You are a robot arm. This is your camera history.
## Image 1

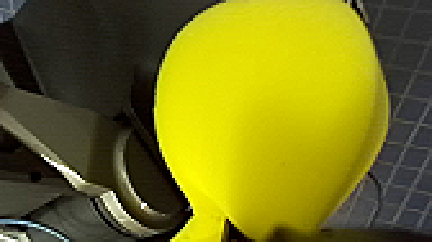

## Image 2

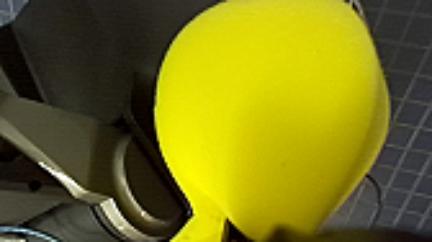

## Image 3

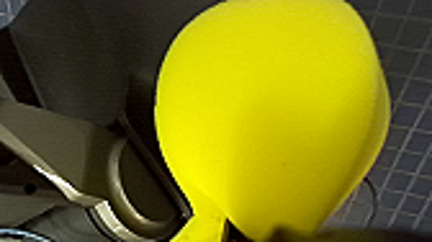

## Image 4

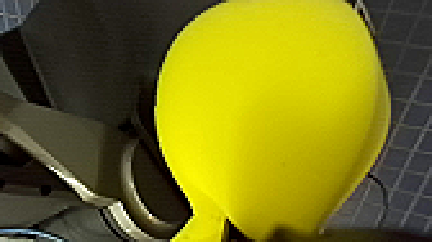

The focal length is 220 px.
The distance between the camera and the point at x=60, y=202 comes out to 0.18 meters.
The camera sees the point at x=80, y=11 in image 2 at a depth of 0.31 meters.
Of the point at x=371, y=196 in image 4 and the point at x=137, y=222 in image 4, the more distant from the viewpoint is the point at x=371, y=196 in image 4.
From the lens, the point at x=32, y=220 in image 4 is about 0.21 meters away.
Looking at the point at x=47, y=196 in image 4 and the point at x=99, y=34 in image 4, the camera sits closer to the point at x=47, y=196 in image 4.
